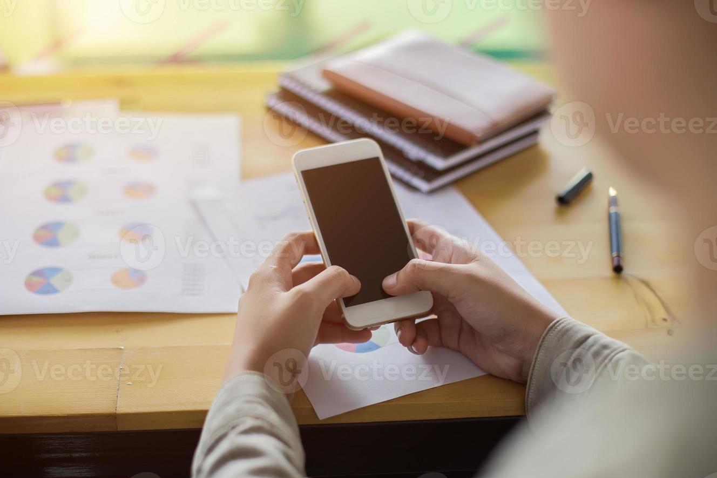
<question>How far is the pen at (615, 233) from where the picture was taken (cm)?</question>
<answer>71.5 cm.</answer>
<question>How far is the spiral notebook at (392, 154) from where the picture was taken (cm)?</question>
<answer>79.2 cm.</answer>
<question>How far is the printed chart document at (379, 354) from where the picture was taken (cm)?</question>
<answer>62.5 cm.</answer>
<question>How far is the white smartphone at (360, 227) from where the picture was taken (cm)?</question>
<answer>64.9 cm.</answer>
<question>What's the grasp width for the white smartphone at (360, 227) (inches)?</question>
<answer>2.6 in.</answer>
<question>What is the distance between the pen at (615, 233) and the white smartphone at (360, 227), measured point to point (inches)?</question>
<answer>8.7 in.</answer>
